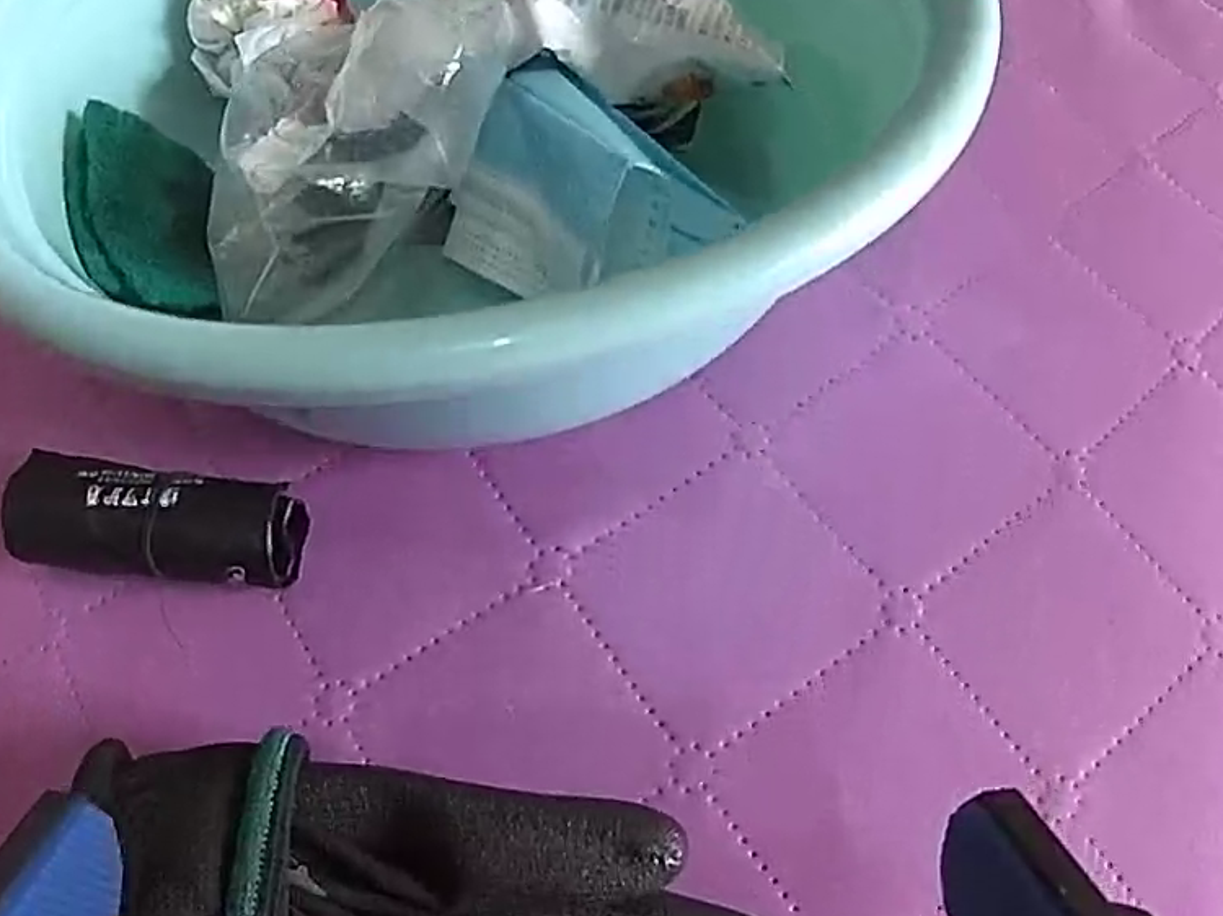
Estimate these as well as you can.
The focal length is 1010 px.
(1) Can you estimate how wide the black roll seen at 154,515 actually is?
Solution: 26 millimeters.
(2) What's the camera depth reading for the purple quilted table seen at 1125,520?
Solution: 223 millimeters.
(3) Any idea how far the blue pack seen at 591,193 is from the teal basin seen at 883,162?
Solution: 64 millimeters.
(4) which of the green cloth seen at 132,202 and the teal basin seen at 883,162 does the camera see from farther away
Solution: The green cloth.
